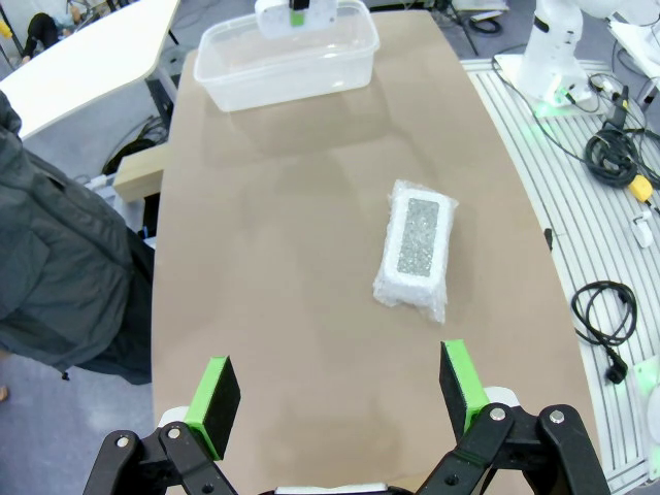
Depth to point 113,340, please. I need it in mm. 617 mm.
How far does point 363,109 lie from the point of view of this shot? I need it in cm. 63.3 cm.
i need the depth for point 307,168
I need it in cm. 59.1 cm.
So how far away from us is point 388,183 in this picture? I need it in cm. 56.4 cm.
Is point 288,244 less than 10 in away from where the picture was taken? No.
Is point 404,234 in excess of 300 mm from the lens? Yes.
